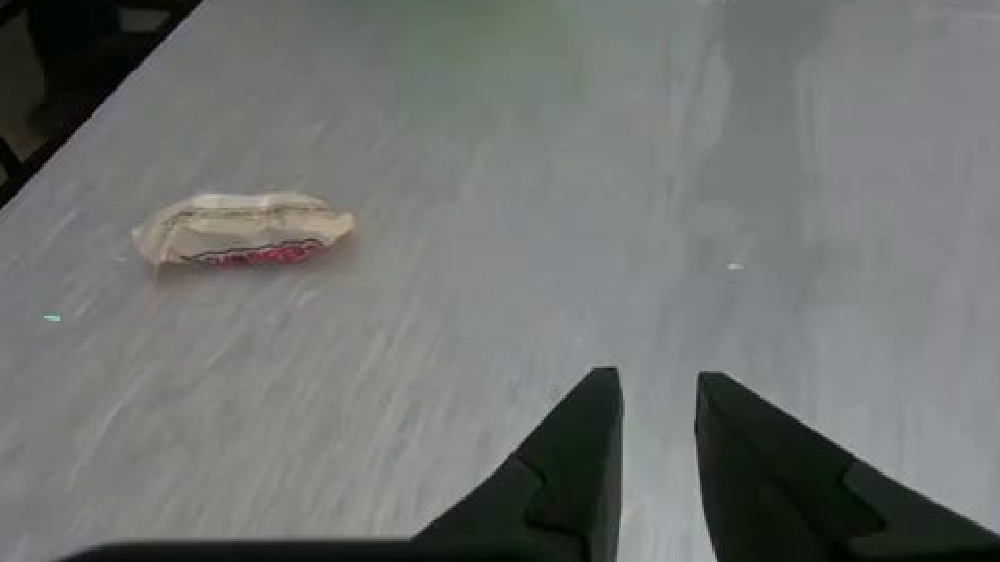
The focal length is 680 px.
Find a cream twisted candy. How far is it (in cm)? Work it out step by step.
Location: (215, 230)
Opposite edges: (134, 232), (352, 226)
Size in pixels = sqrt((352 - 134)^2 + (232 - 226)^2) = 218 px
True size ≈ 8.3 cm
Distance from the camera = focal length * true size / size in pixels = 680 * 8.3 / 218 = 25.9 cm
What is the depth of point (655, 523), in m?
0.21
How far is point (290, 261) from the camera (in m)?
0.27
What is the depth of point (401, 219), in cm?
28.4
